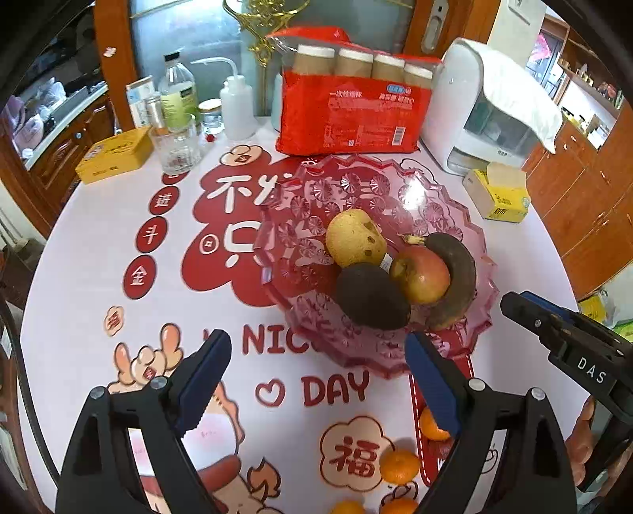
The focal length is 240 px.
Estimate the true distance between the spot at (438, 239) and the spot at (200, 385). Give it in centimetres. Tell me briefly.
~29.1 cm
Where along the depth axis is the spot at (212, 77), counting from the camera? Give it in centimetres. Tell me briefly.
It's roughly 33.8 cm from the lens.
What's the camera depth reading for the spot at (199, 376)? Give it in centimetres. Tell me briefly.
7.6 cm.
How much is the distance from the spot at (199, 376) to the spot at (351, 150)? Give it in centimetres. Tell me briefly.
About 42.2 cm, straight-line.
